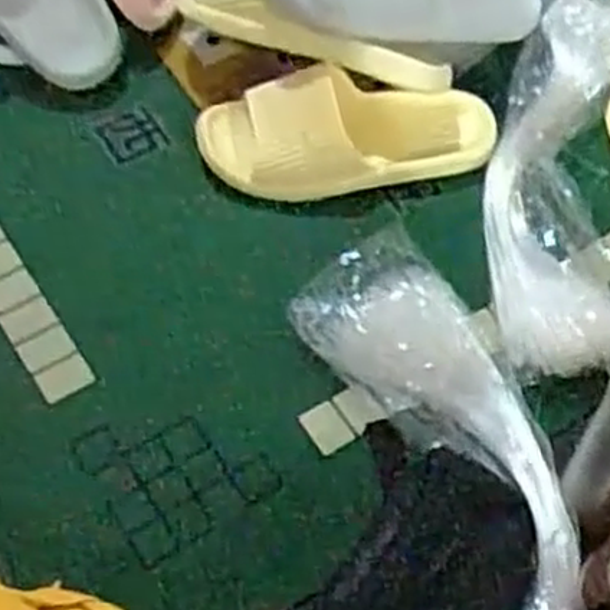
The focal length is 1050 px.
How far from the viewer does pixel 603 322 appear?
806 mm

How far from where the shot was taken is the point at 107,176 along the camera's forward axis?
3.032ft

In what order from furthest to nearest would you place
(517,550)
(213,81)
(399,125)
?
(213,81), (399,125), (517,550)

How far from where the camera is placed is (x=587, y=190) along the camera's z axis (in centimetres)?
91.9

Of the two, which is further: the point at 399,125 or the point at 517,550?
the point at 399,125

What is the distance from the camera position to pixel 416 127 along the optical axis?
91.0cm

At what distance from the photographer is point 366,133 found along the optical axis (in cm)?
90.2

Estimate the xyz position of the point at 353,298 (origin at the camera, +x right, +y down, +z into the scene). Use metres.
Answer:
(0.039, -0.005, 0.833)

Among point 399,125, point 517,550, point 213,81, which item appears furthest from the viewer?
point 213,81

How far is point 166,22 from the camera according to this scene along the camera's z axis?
990 mm

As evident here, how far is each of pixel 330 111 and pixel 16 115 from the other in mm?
267

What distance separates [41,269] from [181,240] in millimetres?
117

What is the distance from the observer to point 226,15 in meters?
0.903

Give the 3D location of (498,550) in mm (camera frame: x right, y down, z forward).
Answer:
(135, 170, 708)

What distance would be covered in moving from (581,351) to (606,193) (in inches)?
7.14

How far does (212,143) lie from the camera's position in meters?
0.910

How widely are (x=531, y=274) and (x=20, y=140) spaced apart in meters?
0.444

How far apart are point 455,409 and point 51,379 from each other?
1.011ft

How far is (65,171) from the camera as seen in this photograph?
916 millimetres

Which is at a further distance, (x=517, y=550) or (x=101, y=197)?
(x=101, y=197)

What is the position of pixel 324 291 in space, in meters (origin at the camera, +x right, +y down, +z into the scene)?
(0.017, -0.010, 0.844)

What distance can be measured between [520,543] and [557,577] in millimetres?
40
